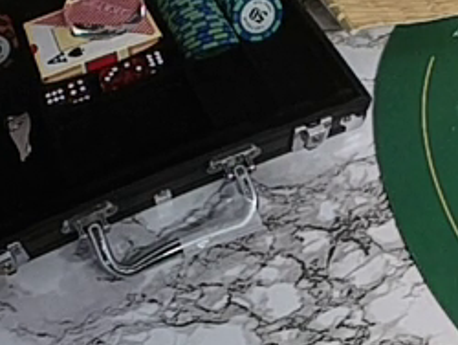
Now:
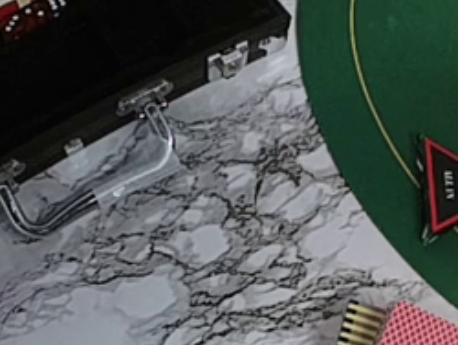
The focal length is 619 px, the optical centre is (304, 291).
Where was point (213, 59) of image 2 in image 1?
[299, 131]
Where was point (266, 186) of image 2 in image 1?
[338, 252]
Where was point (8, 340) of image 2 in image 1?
out of view
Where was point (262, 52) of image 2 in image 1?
[342, 128]
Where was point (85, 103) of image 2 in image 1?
[179, 158]
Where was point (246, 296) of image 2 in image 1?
out of view
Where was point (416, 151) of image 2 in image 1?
out of view
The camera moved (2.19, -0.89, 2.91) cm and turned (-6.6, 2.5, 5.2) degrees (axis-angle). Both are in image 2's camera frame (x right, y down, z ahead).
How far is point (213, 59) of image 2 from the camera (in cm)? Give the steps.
In image 1: (299, 131)
Lens distortion: too large to triangulate
Estimated depth: about 34.0 cm
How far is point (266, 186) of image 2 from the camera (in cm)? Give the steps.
In image 1: (338, 252)
Lens distortion: small
Without the rotation = (338, 252) rotated by (6.6, -2.5, -5.2) degrees = (304, 178)
Parallax in x = 304 - 266 = 38 px
Pixels from centre = 304 - 304 = 0 px
Depth = (focal length * move right - pixels from centre * move ahead) / parallax = (619 * 2.19 - 0 * 2.91) / 38 = (1355.61 - 0) / 38 = 1355.61 / 38 = 35.7 cm
